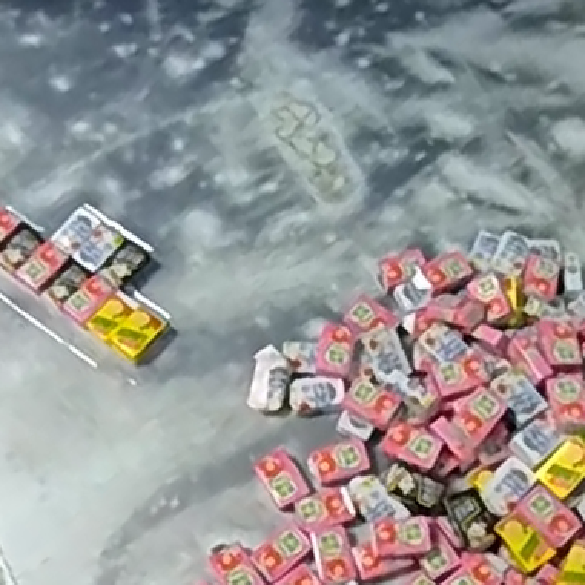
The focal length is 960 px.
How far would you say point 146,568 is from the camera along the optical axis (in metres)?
0.439

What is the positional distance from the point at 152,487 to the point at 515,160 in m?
0.281

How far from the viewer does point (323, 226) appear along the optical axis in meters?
0.541

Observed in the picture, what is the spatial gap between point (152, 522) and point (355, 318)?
0.480 feet

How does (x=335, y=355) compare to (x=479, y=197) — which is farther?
(x=479, y=197)

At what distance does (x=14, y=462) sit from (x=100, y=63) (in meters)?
0.261

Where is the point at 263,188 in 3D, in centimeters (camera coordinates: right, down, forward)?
(-1.7, -5.9, 55.4)

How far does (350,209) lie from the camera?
1.796 feet

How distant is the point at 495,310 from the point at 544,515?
110 mm

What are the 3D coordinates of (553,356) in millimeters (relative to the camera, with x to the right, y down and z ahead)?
(125, 31, 462)

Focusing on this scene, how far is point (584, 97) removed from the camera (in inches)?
23.18

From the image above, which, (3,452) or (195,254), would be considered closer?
(3,452)

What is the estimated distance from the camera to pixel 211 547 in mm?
444

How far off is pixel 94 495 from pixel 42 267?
0.131 m

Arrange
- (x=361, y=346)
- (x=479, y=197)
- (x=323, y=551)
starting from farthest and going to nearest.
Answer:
1. (x=479, y=197)
2. (x=361, y=346)
3. (x=323, y=551)

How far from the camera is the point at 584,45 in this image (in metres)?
0.613

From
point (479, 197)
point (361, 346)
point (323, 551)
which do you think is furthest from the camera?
point (479, 197)

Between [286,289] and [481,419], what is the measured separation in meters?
0.132

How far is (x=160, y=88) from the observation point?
592 mm

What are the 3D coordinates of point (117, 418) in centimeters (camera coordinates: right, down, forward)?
(-8.7, 6.3, 47.6)

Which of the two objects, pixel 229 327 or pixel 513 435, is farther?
pixel 229 327

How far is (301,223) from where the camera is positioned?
1.777ft

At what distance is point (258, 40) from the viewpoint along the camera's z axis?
2.007 feet
